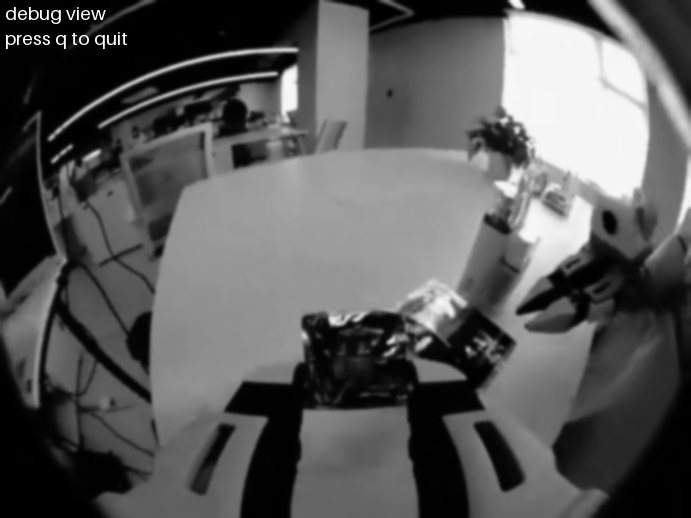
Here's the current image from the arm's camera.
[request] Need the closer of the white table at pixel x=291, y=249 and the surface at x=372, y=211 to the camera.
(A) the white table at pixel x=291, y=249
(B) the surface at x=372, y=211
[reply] A
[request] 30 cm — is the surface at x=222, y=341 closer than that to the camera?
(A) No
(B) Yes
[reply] B
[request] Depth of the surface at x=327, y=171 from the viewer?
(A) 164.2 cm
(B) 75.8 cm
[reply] B
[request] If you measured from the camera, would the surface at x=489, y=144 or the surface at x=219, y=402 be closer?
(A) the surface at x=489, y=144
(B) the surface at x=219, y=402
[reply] B
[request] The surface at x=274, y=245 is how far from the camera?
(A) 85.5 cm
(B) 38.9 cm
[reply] B
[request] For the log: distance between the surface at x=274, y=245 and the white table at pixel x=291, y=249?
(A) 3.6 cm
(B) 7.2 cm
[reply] A
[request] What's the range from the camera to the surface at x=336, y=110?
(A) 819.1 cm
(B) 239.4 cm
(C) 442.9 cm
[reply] B
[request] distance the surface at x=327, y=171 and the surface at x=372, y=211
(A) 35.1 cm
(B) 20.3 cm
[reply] A
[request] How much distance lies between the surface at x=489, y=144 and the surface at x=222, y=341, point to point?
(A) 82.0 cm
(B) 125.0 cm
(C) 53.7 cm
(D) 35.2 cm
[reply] B
